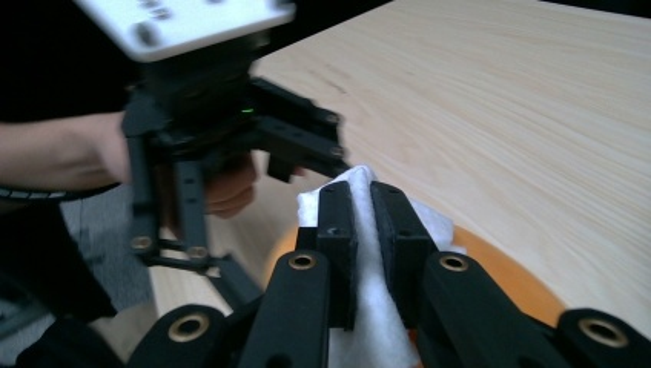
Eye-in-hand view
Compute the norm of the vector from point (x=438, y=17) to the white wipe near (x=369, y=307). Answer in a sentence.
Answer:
My estimate is 54.3 cm.
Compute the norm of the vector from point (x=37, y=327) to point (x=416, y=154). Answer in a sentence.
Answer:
My estimate is 138.7 cm.
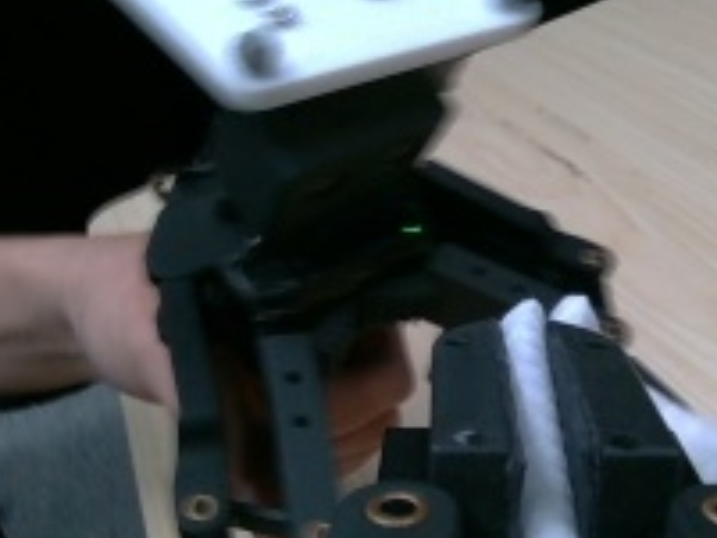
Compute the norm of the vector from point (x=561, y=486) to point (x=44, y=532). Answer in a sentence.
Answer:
My estimate is 133.0 cm.
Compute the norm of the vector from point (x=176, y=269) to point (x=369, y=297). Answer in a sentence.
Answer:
My estimate is 4.4 cm.
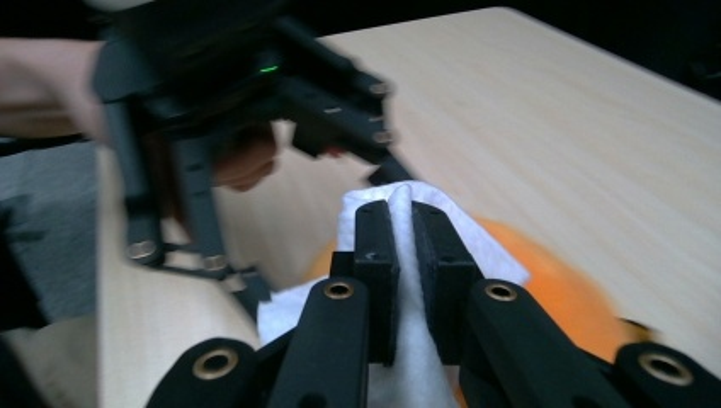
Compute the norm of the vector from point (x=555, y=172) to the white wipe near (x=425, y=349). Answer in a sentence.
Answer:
My estimate is 28.9 cm.
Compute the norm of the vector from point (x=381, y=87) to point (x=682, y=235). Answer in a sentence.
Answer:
My estimate is 26.2 cm.
